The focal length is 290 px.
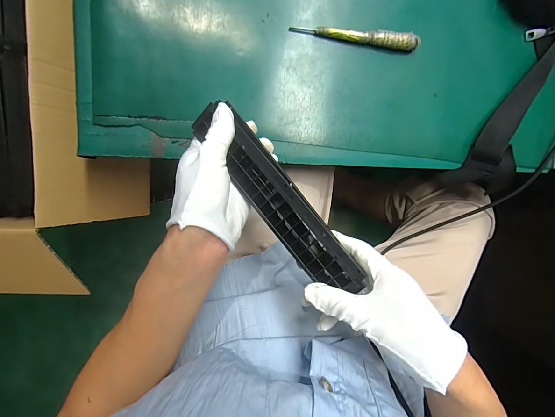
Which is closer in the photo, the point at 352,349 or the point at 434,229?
the point at 352,349

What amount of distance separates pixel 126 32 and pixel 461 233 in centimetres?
53.4

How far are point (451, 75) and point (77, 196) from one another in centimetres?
56.3

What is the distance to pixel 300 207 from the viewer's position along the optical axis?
26.4cm

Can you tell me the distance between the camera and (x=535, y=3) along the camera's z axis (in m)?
0.345

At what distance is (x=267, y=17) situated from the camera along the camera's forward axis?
0.349 metres

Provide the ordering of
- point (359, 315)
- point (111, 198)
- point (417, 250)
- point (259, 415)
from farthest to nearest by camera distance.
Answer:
point (111, 198), point (417, 250), point (359, 315), point (259, 415)

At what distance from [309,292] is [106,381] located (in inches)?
7.32

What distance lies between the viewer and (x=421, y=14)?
0.366 metres

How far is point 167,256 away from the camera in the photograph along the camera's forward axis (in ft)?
0.745

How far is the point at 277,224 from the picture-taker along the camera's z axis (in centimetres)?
26.8

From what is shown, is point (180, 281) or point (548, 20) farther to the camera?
point (548, 20)

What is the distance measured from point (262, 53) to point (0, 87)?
397 millimetres

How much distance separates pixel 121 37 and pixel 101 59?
0.034 meters

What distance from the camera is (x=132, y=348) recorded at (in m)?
0.244

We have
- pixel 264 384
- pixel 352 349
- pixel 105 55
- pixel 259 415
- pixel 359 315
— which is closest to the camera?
pixel 259 415

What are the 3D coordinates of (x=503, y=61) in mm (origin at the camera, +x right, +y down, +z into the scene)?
(290, -188, 372)

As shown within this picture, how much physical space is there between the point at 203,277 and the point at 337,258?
0.116 meters

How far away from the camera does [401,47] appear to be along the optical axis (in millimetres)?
353

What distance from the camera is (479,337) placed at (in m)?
0.946

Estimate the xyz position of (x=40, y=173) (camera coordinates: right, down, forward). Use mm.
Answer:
(-333, -49, 408)

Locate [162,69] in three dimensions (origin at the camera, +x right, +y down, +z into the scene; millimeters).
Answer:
(-137, -165, 345)
